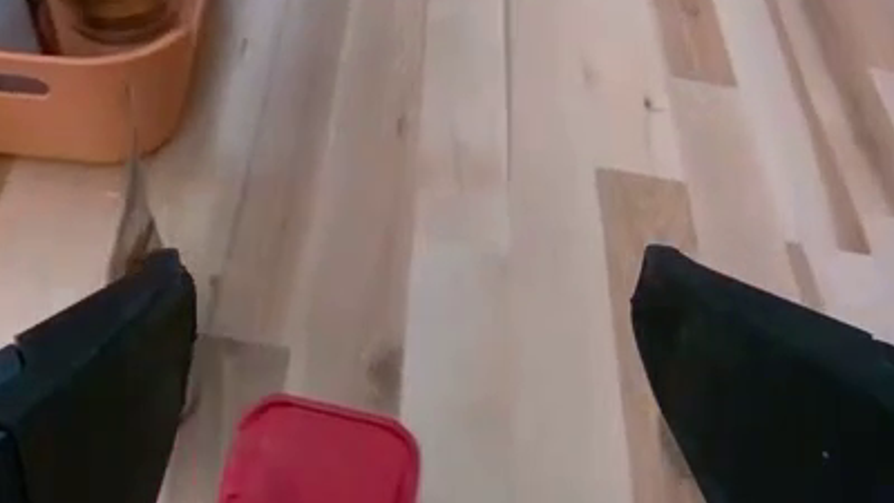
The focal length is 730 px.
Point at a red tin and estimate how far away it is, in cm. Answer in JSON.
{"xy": [314, 479], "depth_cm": 17.7}
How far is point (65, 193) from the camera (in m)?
0.31
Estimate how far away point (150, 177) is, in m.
0.32
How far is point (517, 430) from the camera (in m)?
0.27
